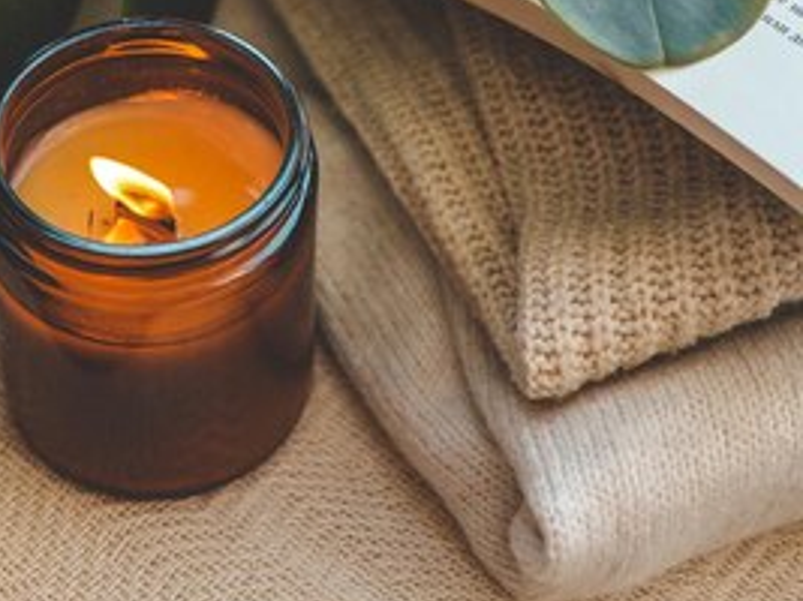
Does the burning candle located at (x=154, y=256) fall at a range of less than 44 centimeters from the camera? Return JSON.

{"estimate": false}

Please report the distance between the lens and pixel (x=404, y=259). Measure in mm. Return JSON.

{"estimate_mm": 729}

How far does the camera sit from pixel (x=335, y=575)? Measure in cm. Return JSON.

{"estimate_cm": 67.5}

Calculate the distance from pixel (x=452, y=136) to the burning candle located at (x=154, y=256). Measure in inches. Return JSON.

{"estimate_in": 4.3}

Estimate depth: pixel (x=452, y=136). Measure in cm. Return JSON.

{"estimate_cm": 72.0}

